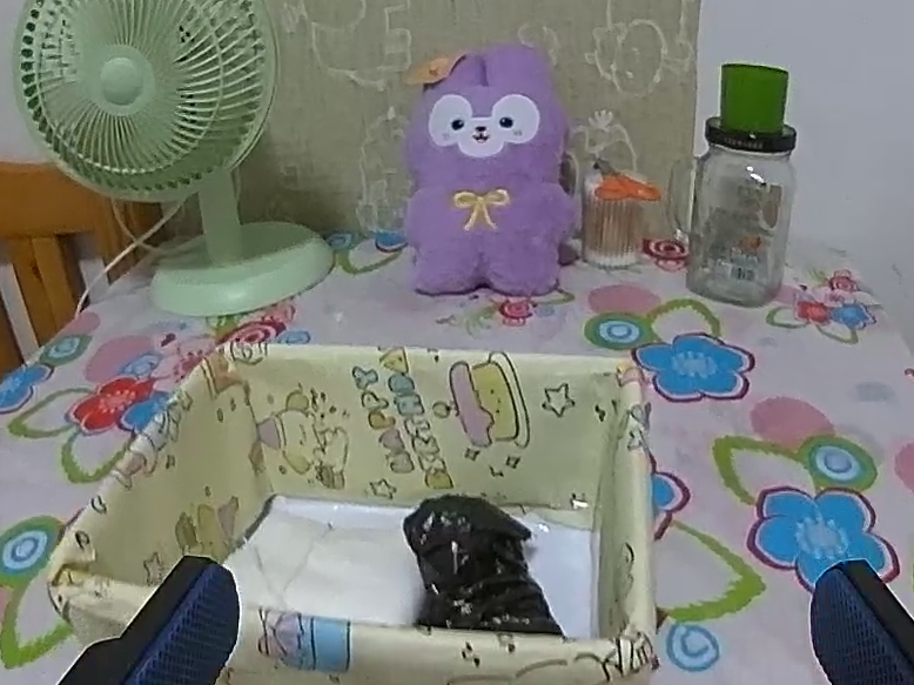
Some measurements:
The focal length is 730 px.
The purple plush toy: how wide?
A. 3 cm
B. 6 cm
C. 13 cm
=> C.
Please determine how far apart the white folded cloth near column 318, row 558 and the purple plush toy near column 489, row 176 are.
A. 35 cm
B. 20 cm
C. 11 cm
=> A.
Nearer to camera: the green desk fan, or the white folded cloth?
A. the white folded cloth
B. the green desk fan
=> A.
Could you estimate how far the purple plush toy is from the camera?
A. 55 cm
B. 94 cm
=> A.
